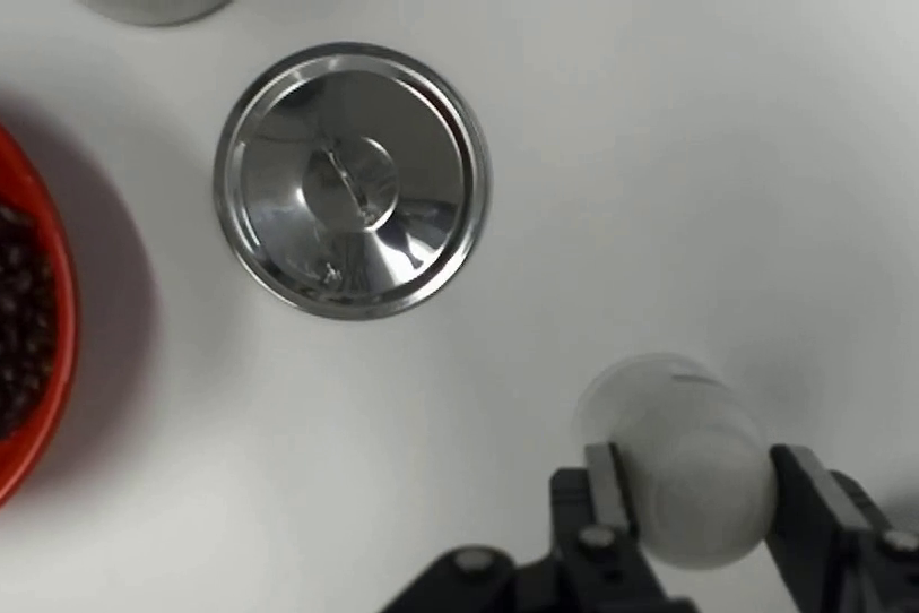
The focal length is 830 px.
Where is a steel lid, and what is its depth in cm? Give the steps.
Pixel: (353, 173)
Opposite edges: (228, 119), (474, 242)
Span in pixels = √((474 - 228)² + (242 - 119)²) = 275 px
Real span ≈ 9.9 cm
Distance = focal length · real span / span in pixels = 830 · 9.9 / 275 = 29.9 cm
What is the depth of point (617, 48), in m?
0.300
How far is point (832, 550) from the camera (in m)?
0.136
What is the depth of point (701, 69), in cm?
30.0
